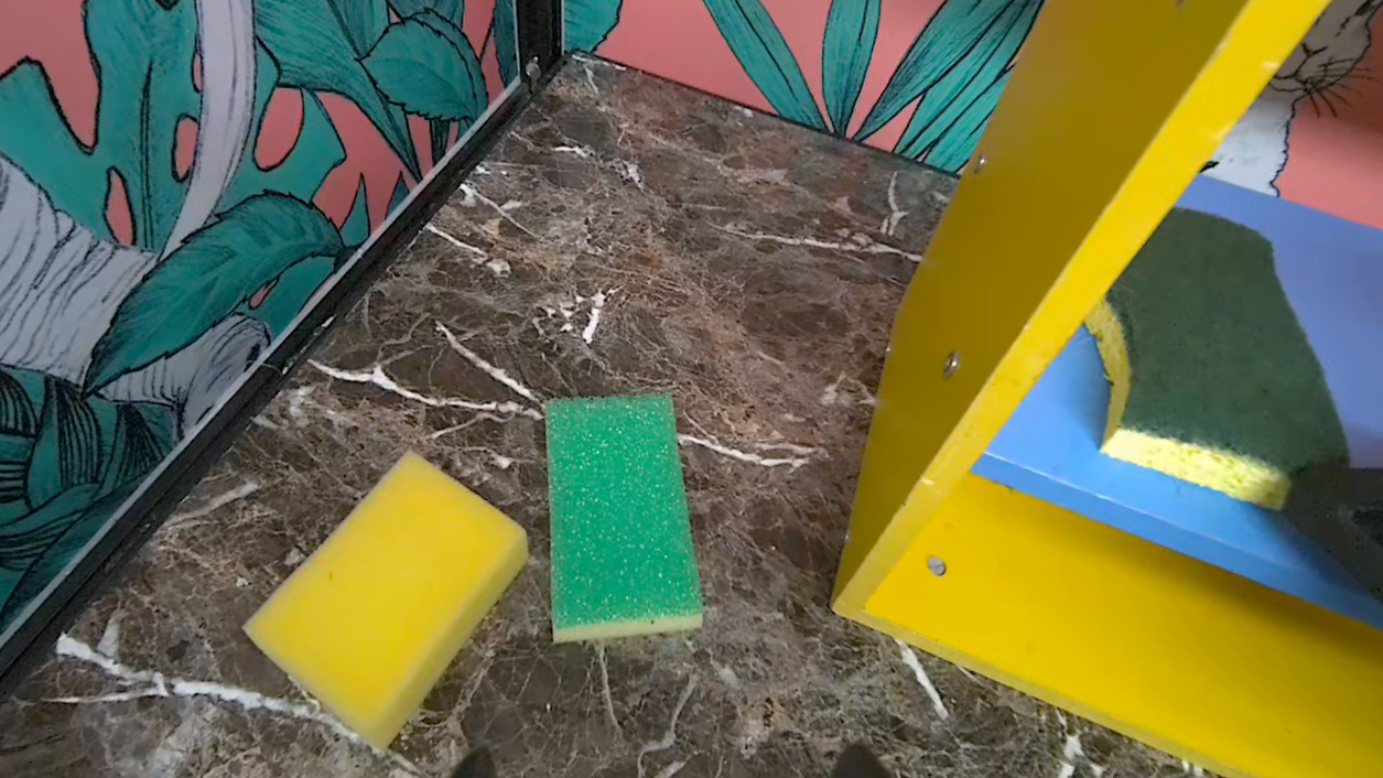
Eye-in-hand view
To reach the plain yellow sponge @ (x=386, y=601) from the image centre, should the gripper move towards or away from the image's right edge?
away from
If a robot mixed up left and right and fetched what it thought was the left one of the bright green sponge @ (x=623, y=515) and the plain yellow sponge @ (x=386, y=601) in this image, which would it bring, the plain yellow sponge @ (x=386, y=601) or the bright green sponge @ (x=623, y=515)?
the bright green sponge
